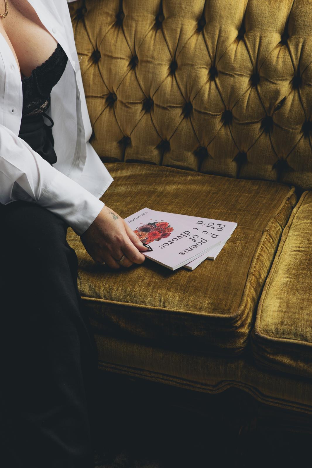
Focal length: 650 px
need width of the pink book at column 172, row 237
0.4 feet.

Determine the physical width of the velvet seat cushion at column 185, row 291.
1.7 feet.

How long is the pink book at column 172, row 237, as best you can tell?
0.7 feet.

